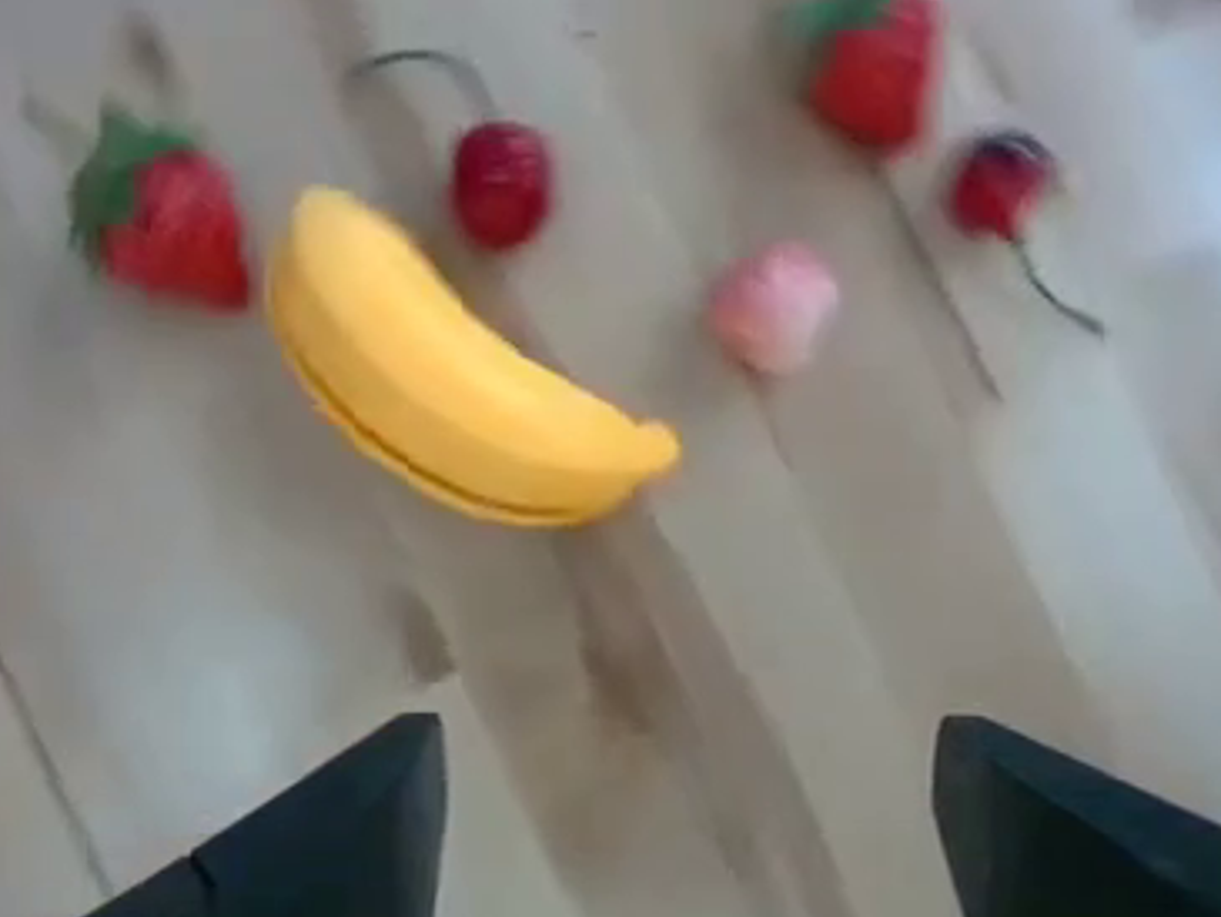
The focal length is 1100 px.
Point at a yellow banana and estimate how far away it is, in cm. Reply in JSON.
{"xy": [446, 399], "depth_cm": 21.7}
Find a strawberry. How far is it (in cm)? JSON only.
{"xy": [168, 222], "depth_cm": 21.3}
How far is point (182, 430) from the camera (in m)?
0.237
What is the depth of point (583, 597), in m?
0.247
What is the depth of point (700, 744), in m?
0.248
